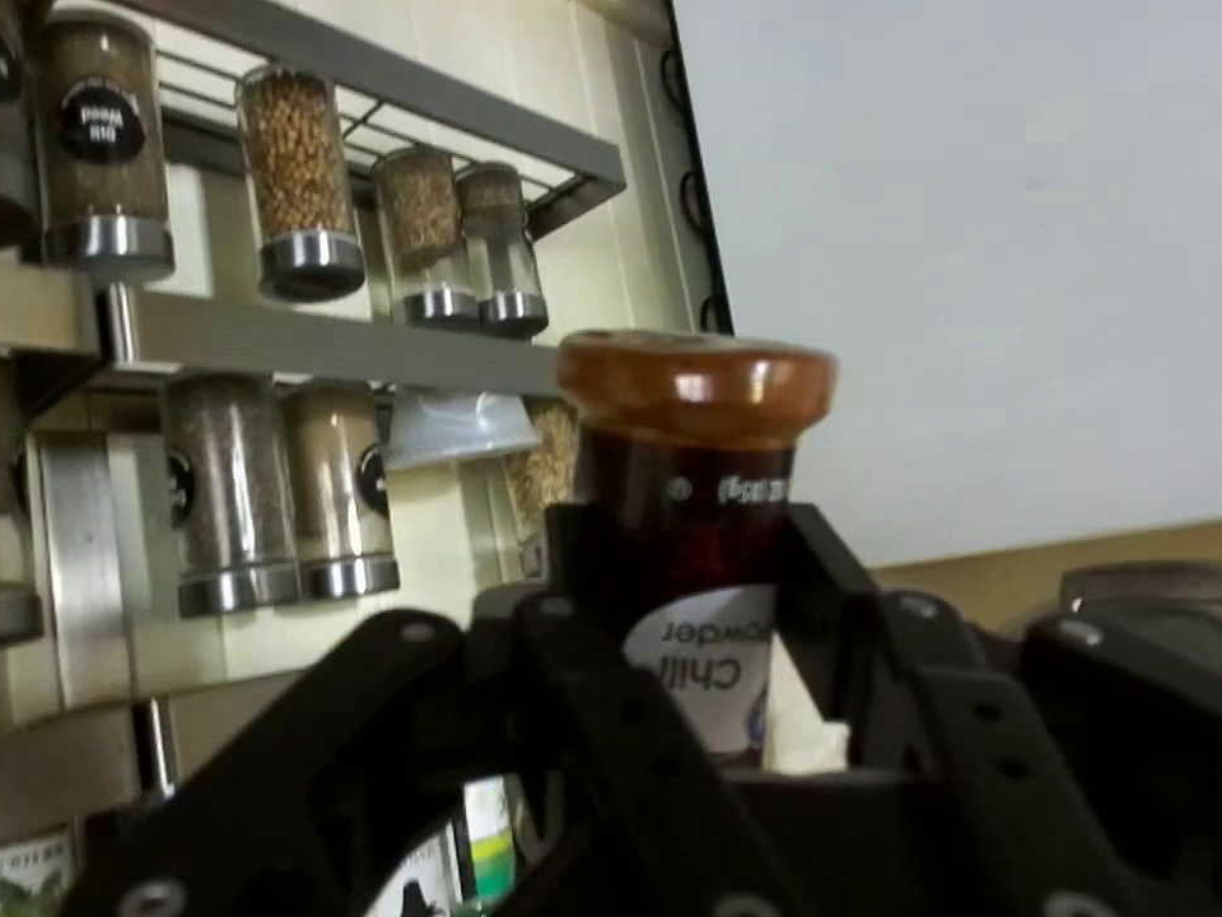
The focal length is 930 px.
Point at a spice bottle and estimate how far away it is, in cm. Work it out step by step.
Position in the image: (312, 265)
Edges: (249, 189), (348, 176)
Apparent size = √((348 - 249)² + (189 - 176)²) = 100 px
Actual size ≈ 4.1 cm
Depth = focal length · actual size / apparent size = 930 · 4.1 / 100 = 38.1 cm
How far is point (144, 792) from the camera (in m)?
0.27
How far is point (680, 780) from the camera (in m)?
0.09
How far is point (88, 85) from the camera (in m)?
0.32
